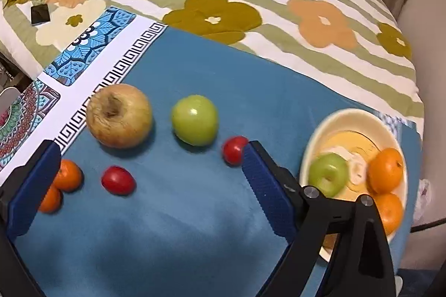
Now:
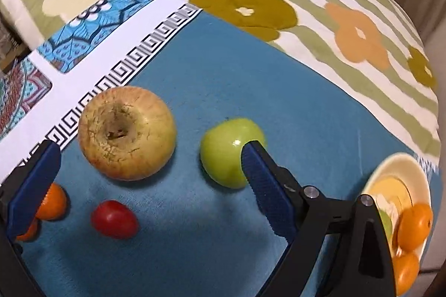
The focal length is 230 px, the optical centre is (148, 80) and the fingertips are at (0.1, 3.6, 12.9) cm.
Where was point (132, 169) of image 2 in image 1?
[125, 136]
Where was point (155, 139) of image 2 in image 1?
[137, 113]
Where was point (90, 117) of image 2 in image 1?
[93, 105]
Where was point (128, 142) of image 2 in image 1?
[119, 117]
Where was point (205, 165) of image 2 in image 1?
[176, 131]
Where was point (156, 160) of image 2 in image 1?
[140, 127]
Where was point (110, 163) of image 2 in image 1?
[110, 133]
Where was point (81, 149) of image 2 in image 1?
[89, 129]
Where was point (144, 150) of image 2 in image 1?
[131, 121]
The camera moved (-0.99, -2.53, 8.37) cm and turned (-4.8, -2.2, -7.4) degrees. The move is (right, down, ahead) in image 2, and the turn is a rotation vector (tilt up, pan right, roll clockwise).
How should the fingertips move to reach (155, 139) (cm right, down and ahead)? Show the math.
Match in image 1: (137, 113)
Lens distortion: small
With the camera's turn undone = (137, 113) rotated by (4.8, 2.2, 7.4) degrees = (143, 92)
Parallax in y = 92 - 139 = -47 px
Pixels from centre = 92 - 80 = 12 px
Depth = (focal length · move down - pixels from centre · move ahead) / parallax = (230 · (-2.53) - 12 · 8.37) / (-47) = (-581.9 - 100.44) / (-47) = -682.34 / (-47) = 14.5 cm
Right of the camera ≈ 0.4 cm
Down from the camera ≈ 3.9 cm
Offset = (right, down, depth) - fingertips = (0.4, 3.9, 14.5) - (0.1, 3.6, 12.9) = (0.3, 0.3, 1.6) cm
Would closing now pinch that exact spot? maybe
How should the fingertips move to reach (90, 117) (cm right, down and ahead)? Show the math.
Match in image 1: (93, 105)
Lens distortion: small
With the camera's turn undone = (93, 105) rotated by (4.8, 2.2, 7.4) degrees = (101, 79)
Parallax in y = 79 - 117 = -38 px
Pixels from centre = 79 - 80 = -1 px
Depth = (focal length · move down - pixels from centre · move ahead) / parallax = (230 · (-2.53) - (-1) · 8.37) / (-38) = (-581.9 - (-8.37)) / (-38) = -573.53 / (-38) = 15.1 cm
Right of the camera ≈ -3.9 cm
Down from the camera ≈ 2.6 cm
Offset = (right, down, depth) - fingertips = (-3.9, 2.6, 15.1) - (0.1, 3.6, 12.9) = (-4.0, -1.0, 2.2) cm
Would closing now pinch that exact spot? no
